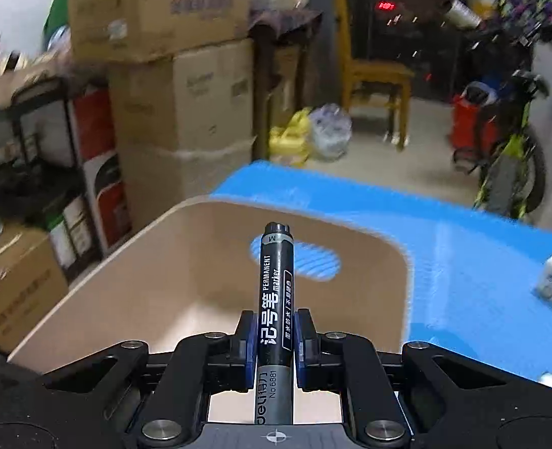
Input: Which is at less depth: the beige bin at (378, 283) or the blue mat at (479, 283)?
Output: The beige bin.
Input: For the log: distance between the blue mat at (479, 283) and the surface at (433, 74) (cm)?
Output: Approx. 288.6 centimetres.
Input: Can you tell how far the surface at (524, 4) is from the camera (cm)?
Output: Approx. 136.5 centimetres.
Input: Give the depth of the surface at (257, 51) relative to the camera. Use cm.
Output: Approx. 114.4 centimetres.
Input: Compute the norm of the vector from the beige bin at (378, 283) to the surface at (485, 83). Use cm.
Output: Approx. 213.4 centimetres.
